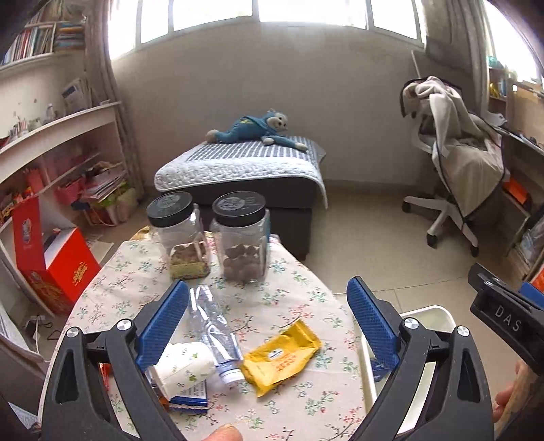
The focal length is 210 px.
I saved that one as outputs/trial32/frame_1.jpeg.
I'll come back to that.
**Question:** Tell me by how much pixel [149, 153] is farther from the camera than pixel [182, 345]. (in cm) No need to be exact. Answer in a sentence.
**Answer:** In this image, pixel [149, 153] is behind pixel [182, 345] by roughly 96 cm.

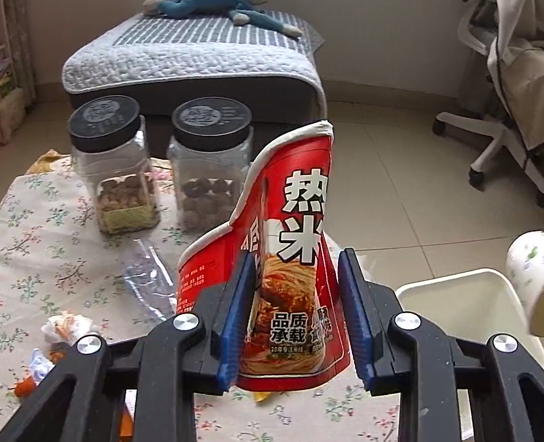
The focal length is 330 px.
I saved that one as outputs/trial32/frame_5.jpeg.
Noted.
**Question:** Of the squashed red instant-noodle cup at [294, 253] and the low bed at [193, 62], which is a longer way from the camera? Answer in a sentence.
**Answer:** Comparing how far the squashed red instant-noodle cup at [294, 253] and the low bed at [193, 62] are from the camera, the farther is the low bed.

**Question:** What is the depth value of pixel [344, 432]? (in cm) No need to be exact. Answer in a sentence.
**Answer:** From the viewpoint of this photo, pixel [344, 432] is 28 cm away.

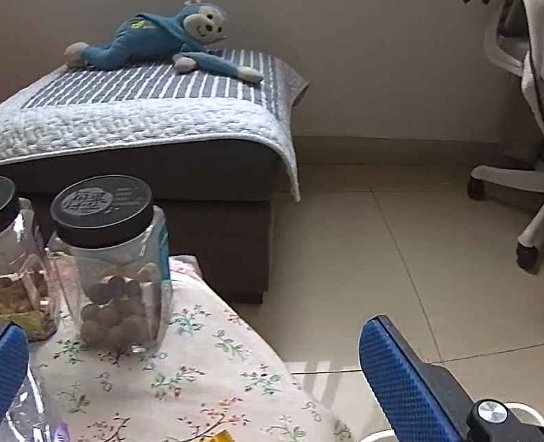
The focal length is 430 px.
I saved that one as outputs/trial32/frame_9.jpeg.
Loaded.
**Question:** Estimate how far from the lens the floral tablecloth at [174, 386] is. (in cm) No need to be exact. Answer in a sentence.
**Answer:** The floral tablecloth at [174, 386] lies at roughly 38 cm from the camera.

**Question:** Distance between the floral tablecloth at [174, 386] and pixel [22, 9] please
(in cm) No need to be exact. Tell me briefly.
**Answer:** The floral tablecloth at [174, 386] and pixel [22, 9] are 116 cm apart.

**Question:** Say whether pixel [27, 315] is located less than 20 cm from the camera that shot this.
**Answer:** No.

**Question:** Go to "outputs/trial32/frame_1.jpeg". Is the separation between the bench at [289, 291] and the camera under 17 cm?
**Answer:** No.

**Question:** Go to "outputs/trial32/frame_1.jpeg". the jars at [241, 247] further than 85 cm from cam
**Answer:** No.

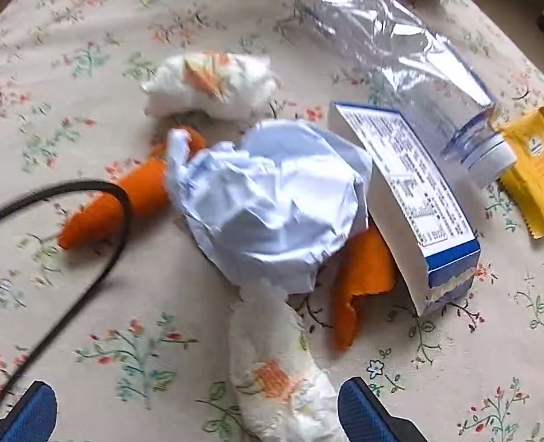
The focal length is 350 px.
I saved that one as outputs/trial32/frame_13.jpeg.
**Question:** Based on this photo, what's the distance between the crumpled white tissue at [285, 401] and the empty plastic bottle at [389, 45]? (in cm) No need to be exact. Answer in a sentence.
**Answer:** Taking depth into account, the crumpled white tissue at [285, 401] and the empty plastic bottle at [389, 45] are 20 cm apart.

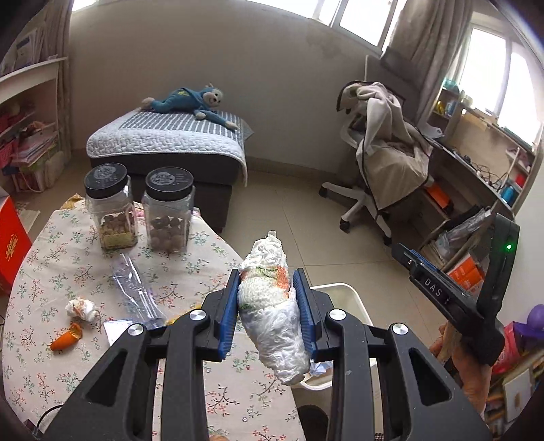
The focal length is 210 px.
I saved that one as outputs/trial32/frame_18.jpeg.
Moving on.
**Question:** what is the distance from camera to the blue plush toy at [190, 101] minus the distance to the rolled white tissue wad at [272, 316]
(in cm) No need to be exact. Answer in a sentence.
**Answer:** The offset in depth of the blue plush toy at [190, 101] relative to the rolled white tissue wad at [272, 316] is 65 cm.

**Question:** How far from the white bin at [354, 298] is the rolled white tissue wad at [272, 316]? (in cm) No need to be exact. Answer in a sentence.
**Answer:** distance from the rolled white tissue wad at [272, 316] to the white bin at [354, 298] is roughly 46 cm

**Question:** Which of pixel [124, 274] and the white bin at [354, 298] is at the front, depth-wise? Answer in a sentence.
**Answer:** The nearer to the camera, of pixel [124, 274] and the white bin at [354, 298], is pixel [124, 274].

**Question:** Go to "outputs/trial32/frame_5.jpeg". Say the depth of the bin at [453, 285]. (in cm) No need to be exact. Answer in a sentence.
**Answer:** The bin at [453, 285] appears at a camera distance of 42 cm.

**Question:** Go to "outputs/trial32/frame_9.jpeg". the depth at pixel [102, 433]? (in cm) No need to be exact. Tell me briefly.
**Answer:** Pixel [102, 433] lies at roughly 33 cm from the camera.

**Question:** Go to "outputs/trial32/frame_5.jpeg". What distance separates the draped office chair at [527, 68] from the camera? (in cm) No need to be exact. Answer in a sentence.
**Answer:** From where the picture was taken, the draped office chair at [527, 68] is about 62 cm away.

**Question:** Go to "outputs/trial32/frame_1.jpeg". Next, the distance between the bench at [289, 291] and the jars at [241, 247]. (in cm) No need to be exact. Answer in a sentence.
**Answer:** The jars at [241, 247] lie at a distance from the bench at [289, 291] of about 13 cm.

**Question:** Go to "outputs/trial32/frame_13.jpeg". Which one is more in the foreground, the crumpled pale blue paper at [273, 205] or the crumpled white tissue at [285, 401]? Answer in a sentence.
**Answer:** Of the crumpled pale blue paper at [273, 205] and the crumpled white tissue at [285, 401], the camera is closer to the crumpled pale blue paper.

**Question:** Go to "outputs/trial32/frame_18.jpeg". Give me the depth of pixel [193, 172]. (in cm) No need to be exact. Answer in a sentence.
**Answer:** The estimated depth of pixel [193, 172] from the camera is 63 cm.

